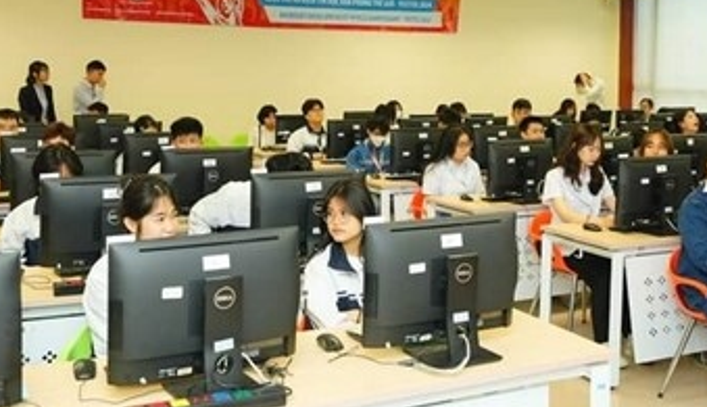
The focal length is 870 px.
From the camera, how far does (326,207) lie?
3228 mm

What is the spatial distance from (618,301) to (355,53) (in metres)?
8.52

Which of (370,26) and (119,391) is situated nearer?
(119,391)

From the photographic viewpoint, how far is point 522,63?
1339 centimetres

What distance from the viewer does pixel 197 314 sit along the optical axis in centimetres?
210

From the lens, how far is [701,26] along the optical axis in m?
12.7

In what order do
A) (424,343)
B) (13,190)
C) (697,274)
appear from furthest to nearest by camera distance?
(13,190)
(697,274)
(424,343)

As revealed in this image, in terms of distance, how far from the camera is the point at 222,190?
163 inches

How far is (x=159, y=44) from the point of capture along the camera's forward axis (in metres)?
10.9

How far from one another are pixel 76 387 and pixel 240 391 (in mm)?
436

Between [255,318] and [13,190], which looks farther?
[13,190]

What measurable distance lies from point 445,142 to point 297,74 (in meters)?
6.43

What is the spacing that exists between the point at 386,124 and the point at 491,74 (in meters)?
6.16

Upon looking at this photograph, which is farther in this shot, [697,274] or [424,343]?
[697,274]

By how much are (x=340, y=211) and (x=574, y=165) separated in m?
2.39

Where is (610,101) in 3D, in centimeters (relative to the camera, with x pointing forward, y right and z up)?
(1413, 426, 169)

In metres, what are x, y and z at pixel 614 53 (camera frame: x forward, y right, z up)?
(14.09, 4.33, 2.49)

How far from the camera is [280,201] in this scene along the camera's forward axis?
11.3 feet

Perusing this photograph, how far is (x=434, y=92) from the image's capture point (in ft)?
42.0

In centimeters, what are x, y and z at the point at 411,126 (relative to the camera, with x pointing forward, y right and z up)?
(779, 53, 70)

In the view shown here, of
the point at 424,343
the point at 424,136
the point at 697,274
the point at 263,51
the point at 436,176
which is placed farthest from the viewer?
the point at 263,51

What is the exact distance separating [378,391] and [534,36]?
11.9 m

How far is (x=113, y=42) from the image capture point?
419 inches
